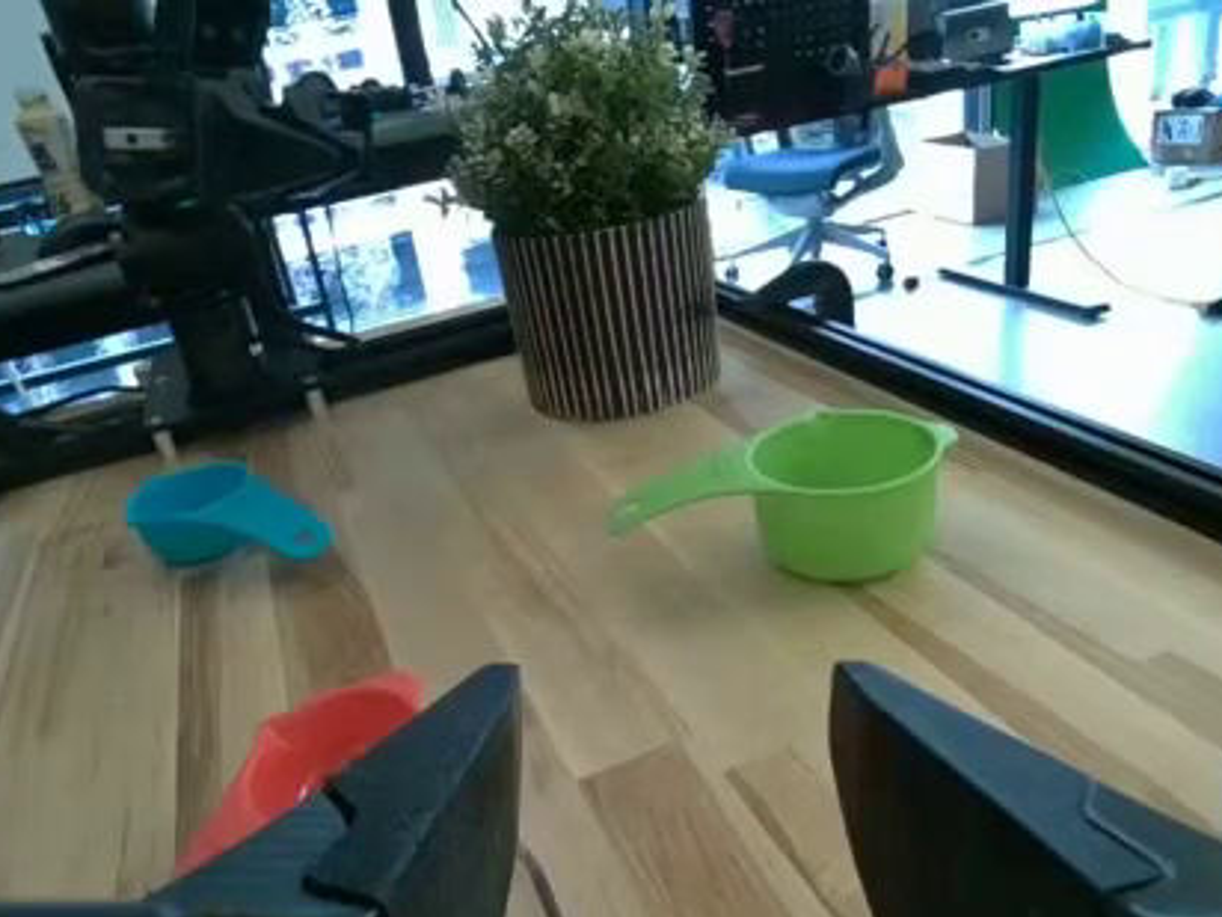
### Whats the length of the light blue cup at (206, 508)
[cm]
9.6

